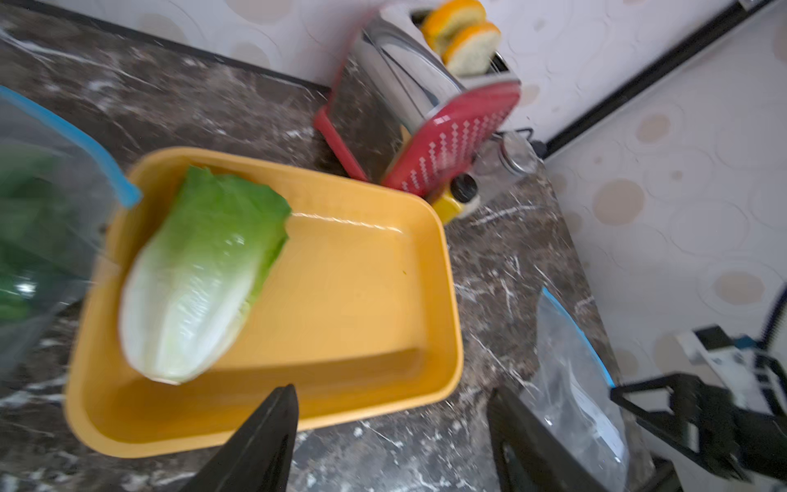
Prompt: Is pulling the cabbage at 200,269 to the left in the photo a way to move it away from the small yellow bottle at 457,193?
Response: Yes.

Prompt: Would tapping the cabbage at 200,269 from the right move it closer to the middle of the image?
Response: No.

